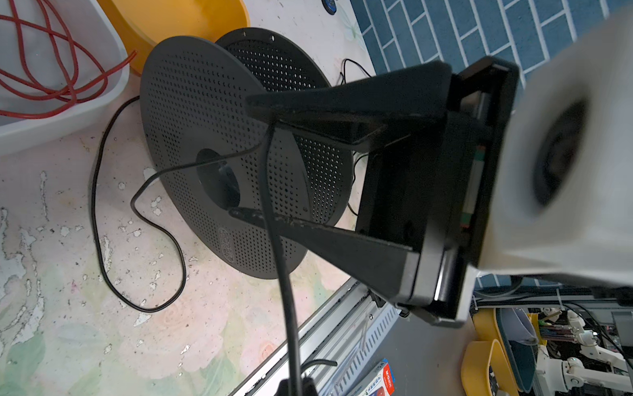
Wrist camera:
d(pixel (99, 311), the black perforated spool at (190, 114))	18.9 cm
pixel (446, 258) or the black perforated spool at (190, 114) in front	pixel (446, 258)
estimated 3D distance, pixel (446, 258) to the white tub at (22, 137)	29.0 cm
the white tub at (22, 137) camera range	19.1 cm
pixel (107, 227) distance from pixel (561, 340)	111.4 cm
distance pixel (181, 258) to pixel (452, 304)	27.4 cm
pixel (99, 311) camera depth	22.7 cm
